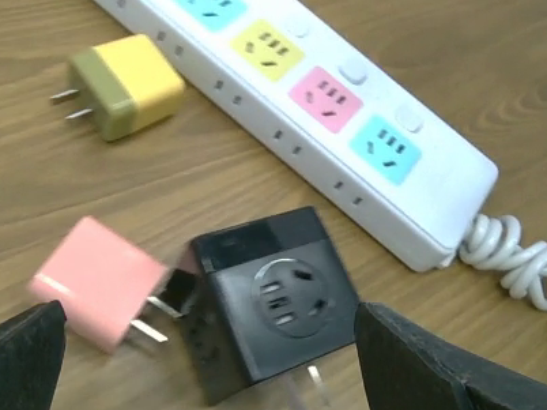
When the black square plug adapter at pixel 261,296 is pulled away from the yellow-and-olive two-pin plug, which side of the black square plug adapter at pixel 261,296 goes first, right or left? Format: JSON
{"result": "right"}
In standard image coordinates, where y grows downward, which of the yellow-and-olive two-pin plug or the black square plug adapter at pixel 261,296 has the larger y value? Format: JSON
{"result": "the black square plug adapter"}
Suppose a bug flipped the camera feed horizontally. Would the yellow-and-olive two-pin plug then show up to the right or left of the black square plug adapter at pixel 261,296? Format: JSON
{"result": "right"}
